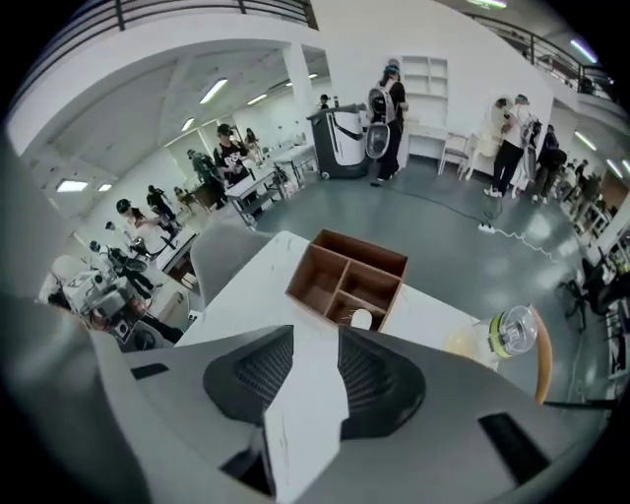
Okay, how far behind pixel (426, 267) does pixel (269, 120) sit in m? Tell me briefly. Pixel (269, 120) sits deeper in the scene than pixel (426, 267), by 4.08 metres.
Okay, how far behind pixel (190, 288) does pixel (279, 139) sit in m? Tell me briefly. Pixel (279, 139) sits deeper in the scene than pixel (190, 288), by 4.05 metres.
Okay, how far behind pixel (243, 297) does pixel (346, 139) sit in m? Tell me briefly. Pixel (346, 139) sits deeper in the scene than pixel (243, 297), by 1.31 metres.
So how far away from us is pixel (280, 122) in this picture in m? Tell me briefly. Measured from the camera, pixel (280, 122) is 5.18 metres away.
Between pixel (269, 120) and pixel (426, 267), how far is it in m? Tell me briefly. From pixel (426, 267) to pixel (269, 120) it is 7.95 metres.
